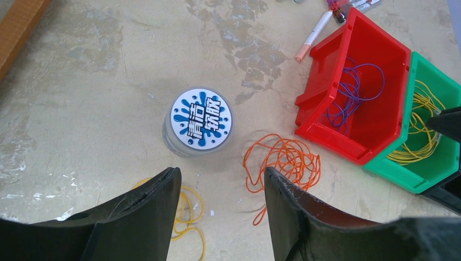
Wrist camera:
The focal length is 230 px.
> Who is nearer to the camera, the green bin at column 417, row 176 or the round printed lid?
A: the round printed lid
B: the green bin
A
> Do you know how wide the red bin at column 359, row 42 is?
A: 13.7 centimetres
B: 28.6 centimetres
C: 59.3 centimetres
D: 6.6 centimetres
A
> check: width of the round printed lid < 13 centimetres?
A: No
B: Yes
B
